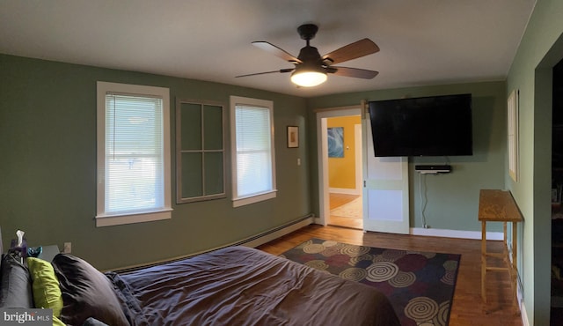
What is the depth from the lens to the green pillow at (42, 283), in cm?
140.4
